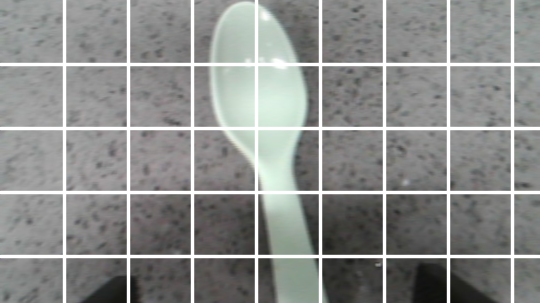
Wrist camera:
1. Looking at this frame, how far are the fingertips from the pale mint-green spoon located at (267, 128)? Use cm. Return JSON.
{"result_cm": 6.0}
